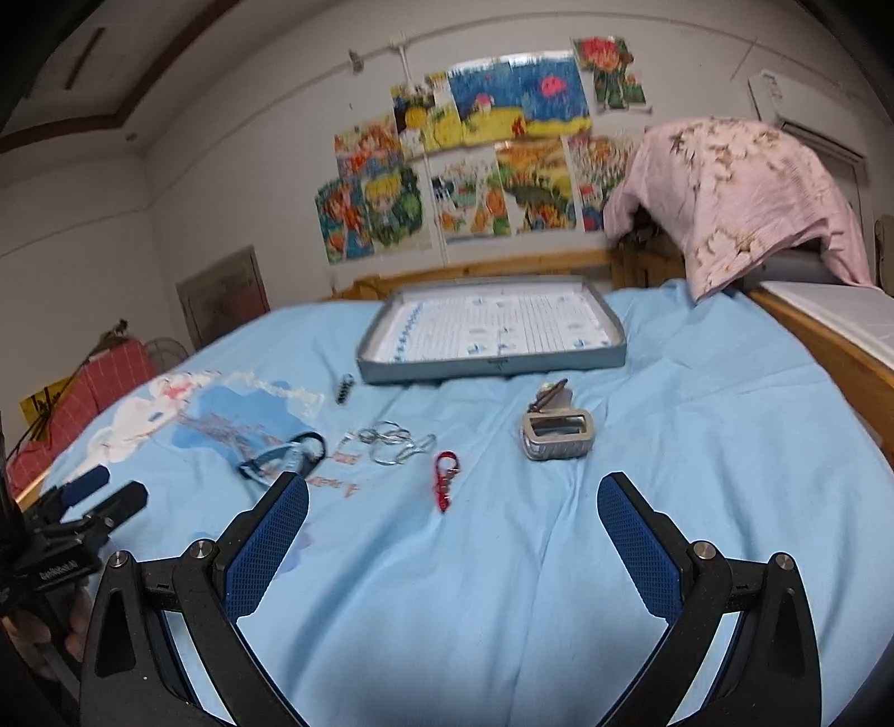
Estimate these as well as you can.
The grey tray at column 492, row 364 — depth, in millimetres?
405 mm.
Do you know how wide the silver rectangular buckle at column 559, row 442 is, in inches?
1.7 in.
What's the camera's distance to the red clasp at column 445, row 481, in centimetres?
26.8 cm.
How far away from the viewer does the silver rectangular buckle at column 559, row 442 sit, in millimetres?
266 mm.
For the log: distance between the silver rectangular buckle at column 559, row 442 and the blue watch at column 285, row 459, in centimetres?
25.6 cm.
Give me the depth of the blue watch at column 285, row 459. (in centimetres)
30.7 cm.
